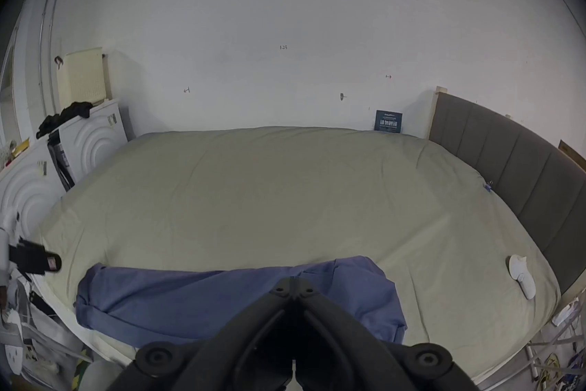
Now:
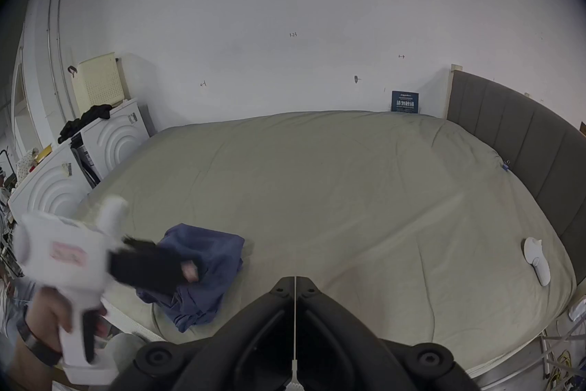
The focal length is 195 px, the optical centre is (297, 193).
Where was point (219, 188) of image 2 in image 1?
[199, 203]
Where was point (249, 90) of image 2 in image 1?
[234, 100]
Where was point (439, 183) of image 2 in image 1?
[425, 205]
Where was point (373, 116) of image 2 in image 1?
[358, 135]
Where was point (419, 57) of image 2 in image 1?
[405, 78]
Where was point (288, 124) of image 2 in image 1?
[272, 139]
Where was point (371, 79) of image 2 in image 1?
[357, 97]
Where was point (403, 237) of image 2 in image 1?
[394, 260]
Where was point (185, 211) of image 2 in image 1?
[162, 226]
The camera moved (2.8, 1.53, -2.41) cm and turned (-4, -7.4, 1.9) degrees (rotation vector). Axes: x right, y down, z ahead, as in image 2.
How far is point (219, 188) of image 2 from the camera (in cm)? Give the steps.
In image 1: (199, 203)
Lens distortion: too large to triangulate
Depth ≈ 55.1 cm
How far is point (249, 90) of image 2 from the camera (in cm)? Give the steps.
In image 1: (234, 100)
Lens distortion: too large to triangulate
Depth ≈ 109.7 cm
